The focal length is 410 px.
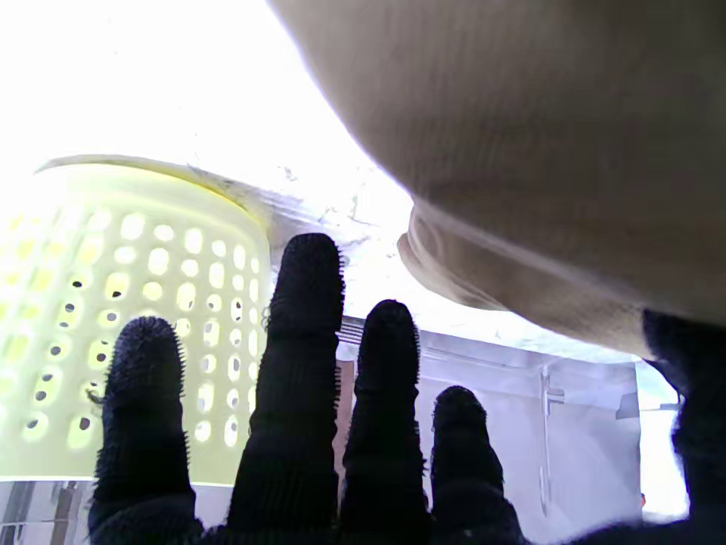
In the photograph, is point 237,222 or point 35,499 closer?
point 237,222

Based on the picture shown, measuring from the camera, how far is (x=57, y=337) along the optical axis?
19.8 cm

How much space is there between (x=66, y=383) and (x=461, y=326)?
0.526m

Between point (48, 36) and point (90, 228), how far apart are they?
0.093 m

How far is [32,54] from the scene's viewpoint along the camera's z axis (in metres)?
0.176

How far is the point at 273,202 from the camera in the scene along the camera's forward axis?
11.36 inches

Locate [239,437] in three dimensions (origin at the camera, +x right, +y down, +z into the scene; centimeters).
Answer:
(-6.8, 9.1, 22.7)

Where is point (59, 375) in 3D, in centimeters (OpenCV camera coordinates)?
(-14.0, 4.7, 19.1)

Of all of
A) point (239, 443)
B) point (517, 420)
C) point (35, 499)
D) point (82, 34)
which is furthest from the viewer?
point (517, 420)

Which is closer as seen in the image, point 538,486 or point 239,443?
point 239,443

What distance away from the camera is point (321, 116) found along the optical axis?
0.208 meters

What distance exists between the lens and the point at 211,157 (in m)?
0.241

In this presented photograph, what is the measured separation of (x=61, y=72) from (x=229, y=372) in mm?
165

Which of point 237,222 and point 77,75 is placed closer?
point 77,75

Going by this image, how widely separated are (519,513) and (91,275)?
86.8 centimetres

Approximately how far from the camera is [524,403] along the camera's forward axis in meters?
0.841

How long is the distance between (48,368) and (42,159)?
134mm

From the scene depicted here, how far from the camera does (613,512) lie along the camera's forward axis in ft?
3.113

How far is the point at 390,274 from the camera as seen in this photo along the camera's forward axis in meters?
0.418

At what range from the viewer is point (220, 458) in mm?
213

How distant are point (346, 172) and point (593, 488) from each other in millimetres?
1018

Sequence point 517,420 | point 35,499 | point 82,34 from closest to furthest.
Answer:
point 82,34
point 35,499
point 517,420

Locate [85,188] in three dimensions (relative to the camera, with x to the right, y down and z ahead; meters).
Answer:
(-0.155, -0.047, 0.233)
